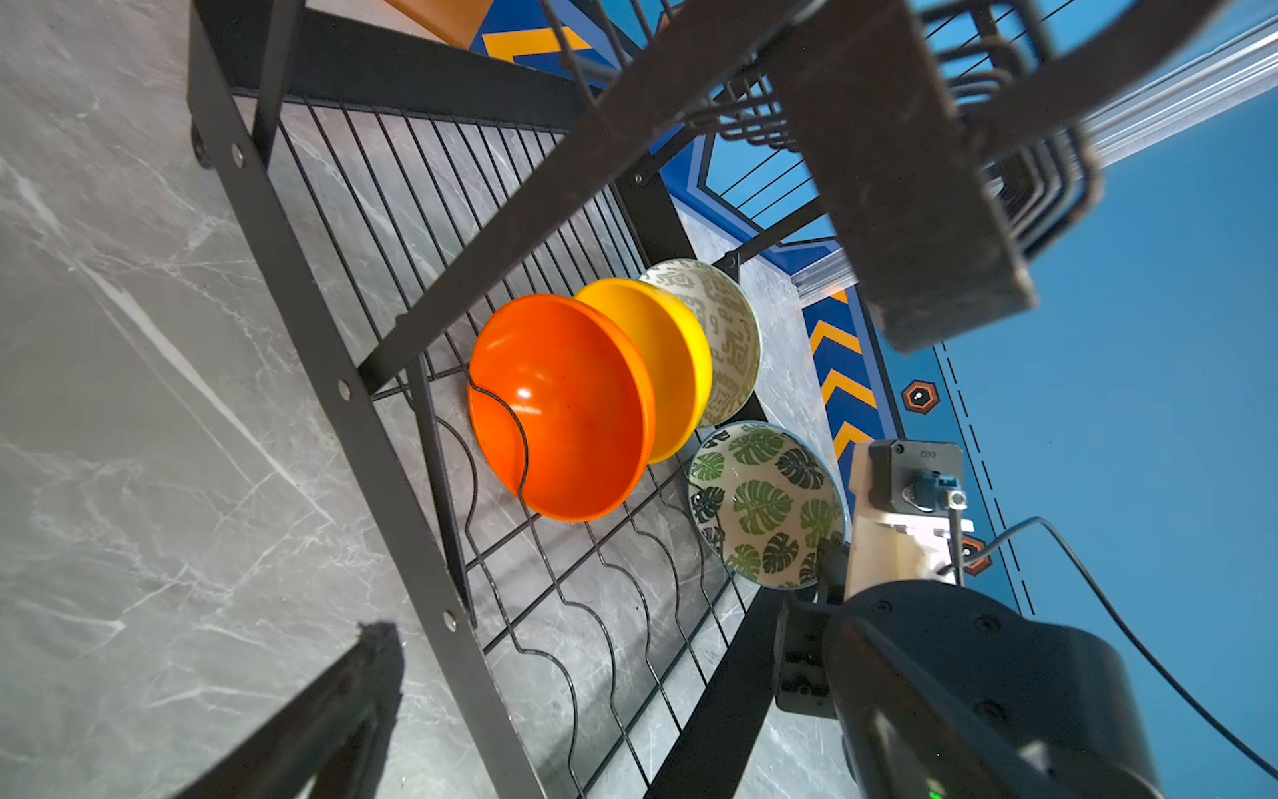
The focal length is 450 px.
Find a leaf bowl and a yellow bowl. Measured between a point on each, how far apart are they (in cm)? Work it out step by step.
Leaf bowl: at (765, 495), depth ~ 36.2 cm
Yellow bowl: at (649, 314), depth ~ 25.0 cm
Offset in the image plane ~ 15.5 cm
Depth offset = 36.2 - 25.0 = 11.2 cm
Straight-line distance = sqrt(offset in the image plane**2 + depth offset**2) = sqrt(15.5**2 + 11.2**2) = 19.1 cm
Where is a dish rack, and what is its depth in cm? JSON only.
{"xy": [441, 181], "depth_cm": 29.9}
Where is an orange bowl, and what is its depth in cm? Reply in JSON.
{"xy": [561, 364], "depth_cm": 24.7}
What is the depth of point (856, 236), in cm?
6.4
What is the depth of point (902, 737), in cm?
8.0
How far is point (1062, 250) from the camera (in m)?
0.544
